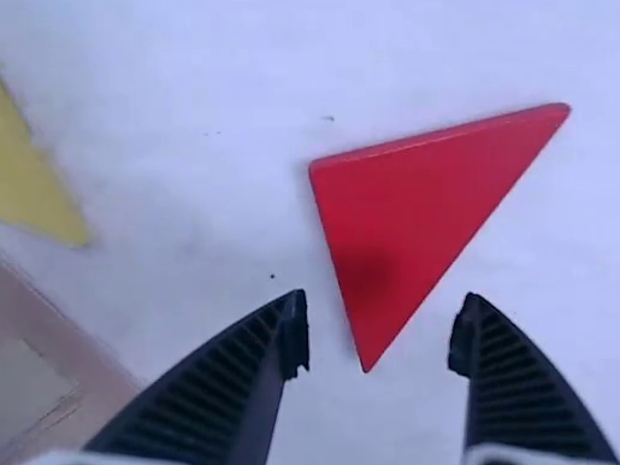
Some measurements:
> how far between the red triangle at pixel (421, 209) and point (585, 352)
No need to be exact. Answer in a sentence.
The red triangle at pixel (421, 209) and point (585, 352) sit about 7 centimetres from each other.
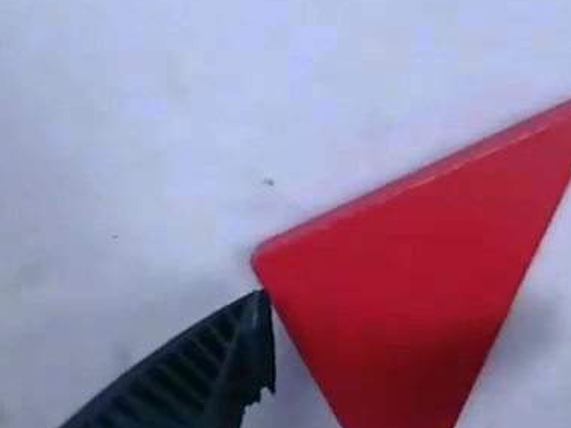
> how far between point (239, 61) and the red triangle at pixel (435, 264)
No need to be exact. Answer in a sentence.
Point (239, 61) and the red triangle at pixel (435, 264) sit about 5 centimetres from each other.
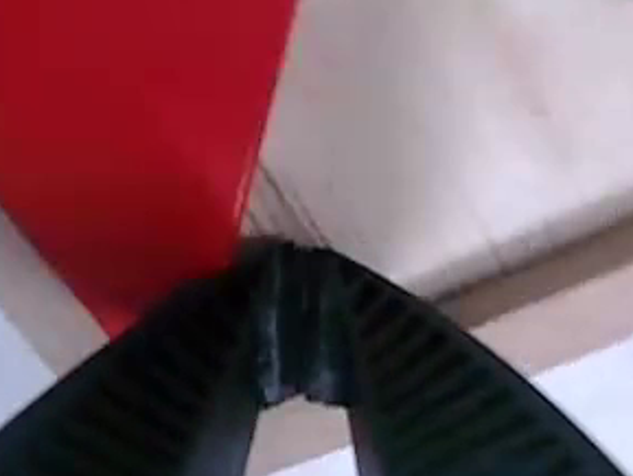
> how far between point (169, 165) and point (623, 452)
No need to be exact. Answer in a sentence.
Point (169, 165) and point (623, 452) sit about 7 centimetres from each other.
